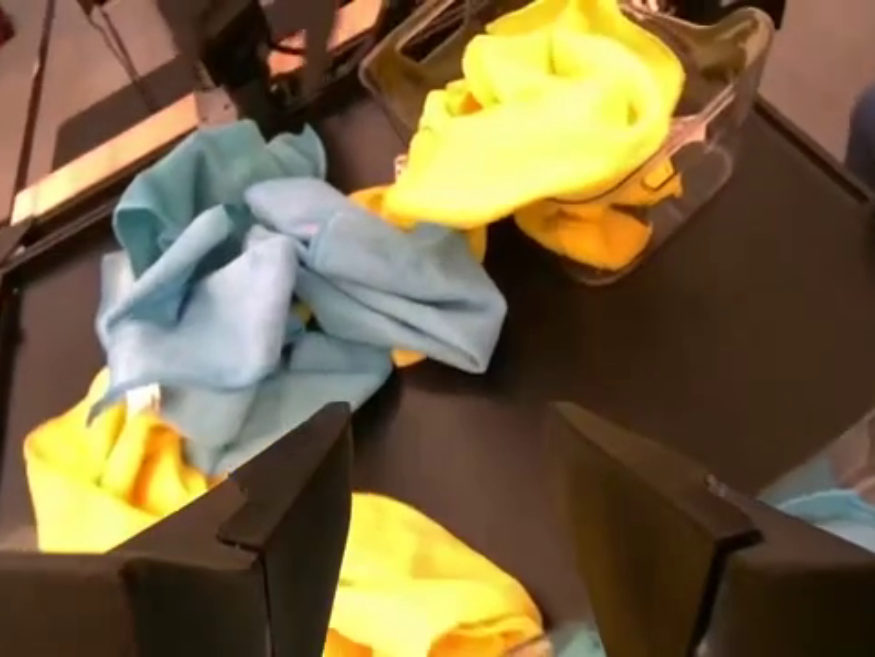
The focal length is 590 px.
offset to the cloth at (589, 81), gripper frame:
right by 9.9 centimetres; up by 7.7 centimetres; forward by 27.9 centimetres
the blue towel at (254, 254) left or right of hand:
left
remaining stroke from the fingertips to the yellow towel at (427, 601):
12.1 centimetres
tool tip to the blue towel at (254, 254) along axis:
30.1 centimetres
the yellow towel at (427, 601) height off gripper centerline, wrist view:
down by 15.7 centimetres
